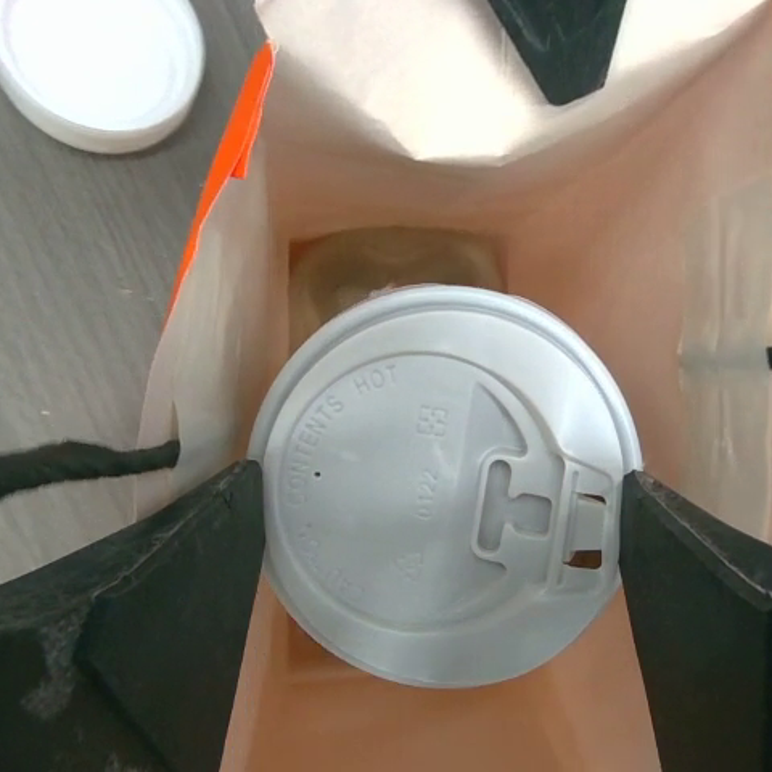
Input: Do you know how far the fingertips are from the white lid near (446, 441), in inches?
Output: 0.4 inches.
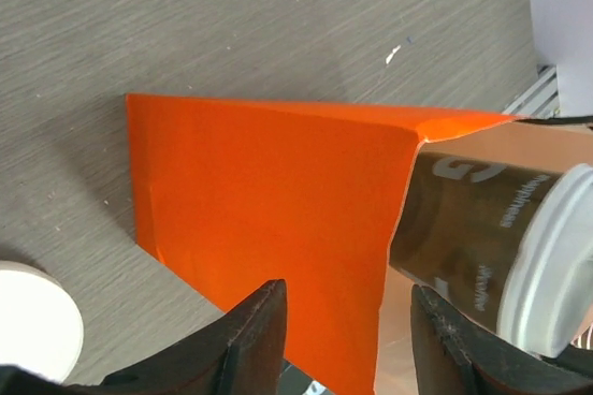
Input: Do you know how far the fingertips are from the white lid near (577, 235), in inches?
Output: 3.6 inches.
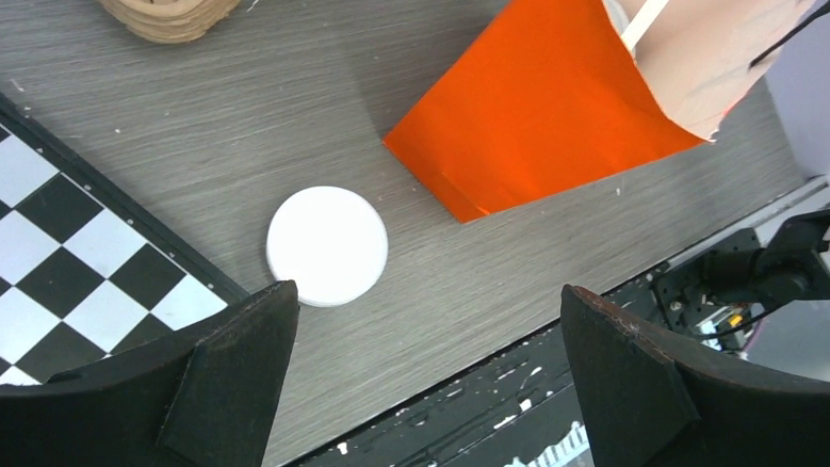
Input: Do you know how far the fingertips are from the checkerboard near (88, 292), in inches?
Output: 11.1 inches.
